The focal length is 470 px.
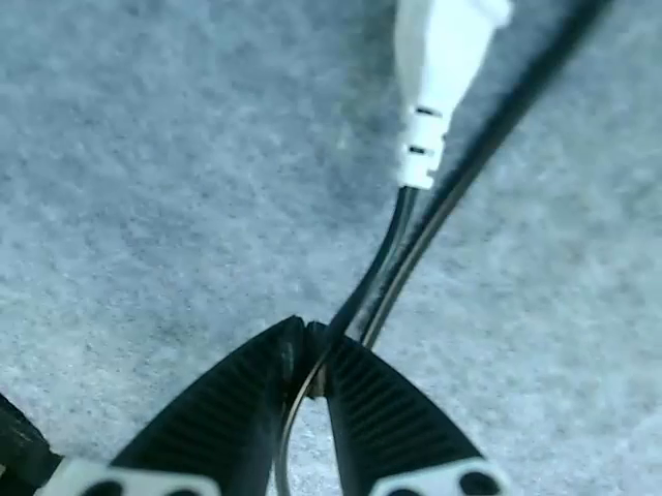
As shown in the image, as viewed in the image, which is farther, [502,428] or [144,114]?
[502,428]

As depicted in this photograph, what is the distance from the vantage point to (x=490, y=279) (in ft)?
0.446

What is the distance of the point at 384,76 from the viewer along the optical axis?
107 millimetres

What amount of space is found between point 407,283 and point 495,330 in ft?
0.108

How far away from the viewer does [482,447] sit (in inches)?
7.11

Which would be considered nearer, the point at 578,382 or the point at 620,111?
the point at 620,111

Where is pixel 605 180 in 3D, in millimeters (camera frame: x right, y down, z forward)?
(65, -17, 116)

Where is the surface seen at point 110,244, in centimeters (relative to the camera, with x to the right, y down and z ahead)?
(-6.9, -0.1, 14.0)

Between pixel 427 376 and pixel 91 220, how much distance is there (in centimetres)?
11.7

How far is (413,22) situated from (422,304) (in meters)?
0.080

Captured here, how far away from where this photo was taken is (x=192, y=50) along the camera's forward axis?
0.352 feet

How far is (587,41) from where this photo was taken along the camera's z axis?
0.328ft

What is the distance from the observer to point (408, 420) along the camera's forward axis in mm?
91

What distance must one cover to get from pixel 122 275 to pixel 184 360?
39 mm

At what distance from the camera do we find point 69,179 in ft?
0.422

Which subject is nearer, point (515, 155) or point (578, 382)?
point (515, 155)

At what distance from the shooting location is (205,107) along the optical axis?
114 mm
